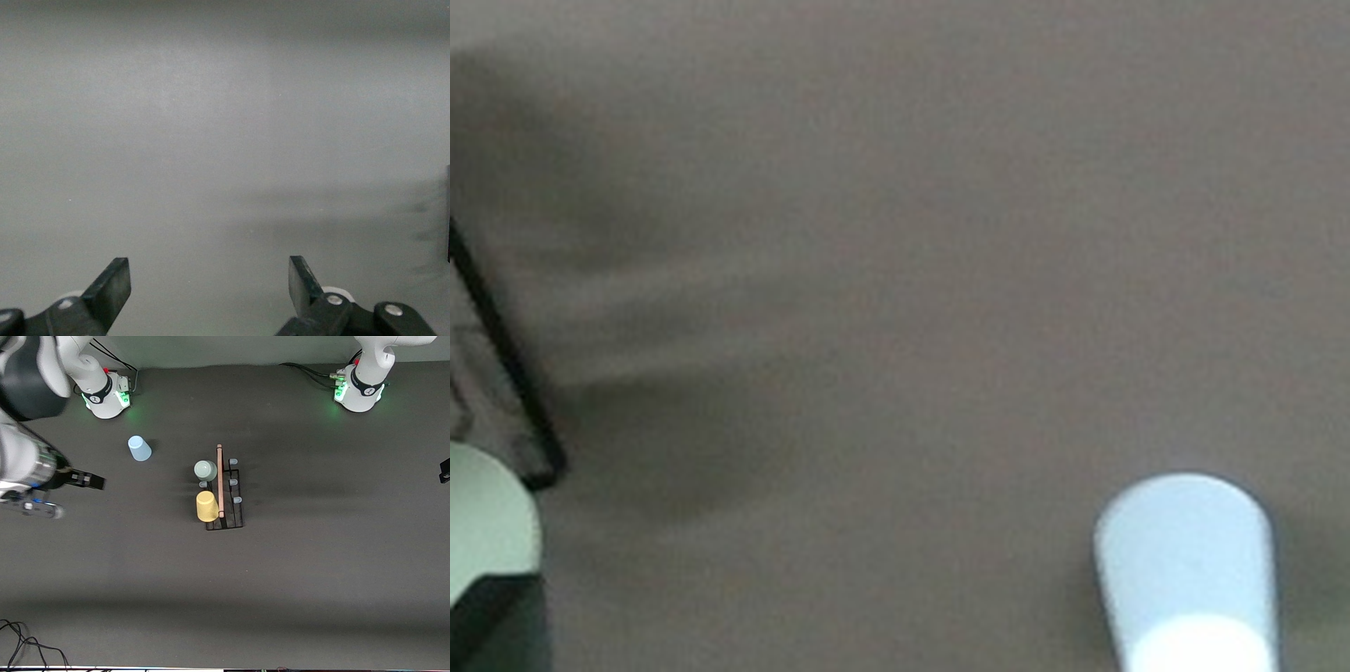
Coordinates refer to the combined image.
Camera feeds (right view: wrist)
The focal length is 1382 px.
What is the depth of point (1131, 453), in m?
0.606
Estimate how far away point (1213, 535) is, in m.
0.582
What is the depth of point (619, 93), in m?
0.542
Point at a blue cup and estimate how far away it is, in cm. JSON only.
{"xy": [1187, 599], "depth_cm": 54.4}
